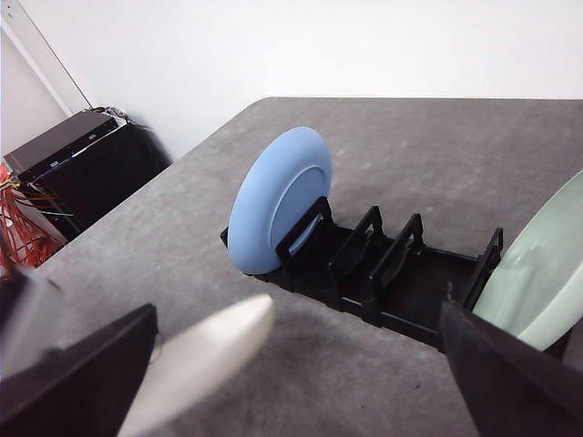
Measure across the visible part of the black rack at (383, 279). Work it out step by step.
True size: about 22.4 cm
Edges: (295, 224), (480, 292)
Size in the image = sqrt((480 - 295)^2 + (292 - 224)^2) = 197 px
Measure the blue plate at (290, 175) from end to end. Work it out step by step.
True size: about 18.2 cm
Edges: (234, 262), (319, 136)
Size in the image = sqrt((319 - 234)^2 + (262 - 136)^2) = 152 px
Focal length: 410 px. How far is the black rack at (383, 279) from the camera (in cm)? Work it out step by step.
Distance from the camera = focal length * true size / size in the image = 410 * 22.4 / 197 = 46.6 cm
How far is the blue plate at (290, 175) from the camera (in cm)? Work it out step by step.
Distance from the camera = focal length * true size / size in the image = 410 * 18.2 / 152 = 49.1 cm
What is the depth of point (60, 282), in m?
0.758
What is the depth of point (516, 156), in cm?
58.8
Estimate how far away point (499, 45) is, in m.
0.663
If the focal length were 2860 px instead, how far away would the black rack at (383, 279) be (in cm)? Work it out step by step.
Distance from the camera = focal length * true size / size in the image = 2860 * 22.4 / 197 = 325.2 cm
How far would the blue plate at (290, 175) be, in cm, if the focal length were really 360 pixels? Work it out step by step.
Distance from the camera = focal length * true size / size in the image = 360 * 18.2 / 152 = 43.1 cm
